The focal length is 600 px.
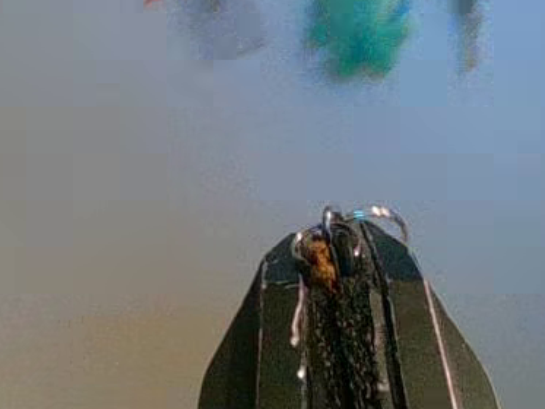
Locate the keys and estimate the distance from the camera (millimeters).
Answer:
(320, 251), 92 millimeters

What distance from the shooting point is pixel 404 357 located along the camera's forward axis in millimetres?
74

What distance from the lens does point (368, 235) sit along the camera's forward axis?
0.09 m

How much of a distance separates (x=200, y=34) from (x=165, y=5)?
0.04 metres

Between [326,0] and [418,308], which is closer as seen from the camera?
[418,308]

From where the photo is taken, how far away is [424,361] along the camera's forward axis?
0.07 m

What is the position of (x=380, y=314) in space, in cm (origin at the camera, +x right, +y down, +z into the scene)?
(1.4, 1.5, 8.0)

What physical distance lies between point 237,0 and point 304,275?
397 mm

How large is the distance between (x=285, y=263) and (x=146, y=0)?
40.8 cm

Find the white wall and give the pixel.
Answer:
[13,235]

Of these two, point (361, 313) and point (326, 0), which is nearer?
point (361, 313)

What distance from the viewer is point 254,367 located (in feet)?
0.25

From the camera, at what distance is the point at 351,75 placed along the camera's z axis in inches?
18.27

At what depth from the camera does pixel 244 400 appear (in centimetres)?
7.3

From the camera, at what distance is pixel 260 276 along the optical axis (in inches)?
3.53

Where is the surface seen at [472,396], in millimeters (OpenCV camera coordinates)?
(23, 22, 70)

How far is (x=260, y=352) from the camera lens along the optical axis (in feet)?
0.25
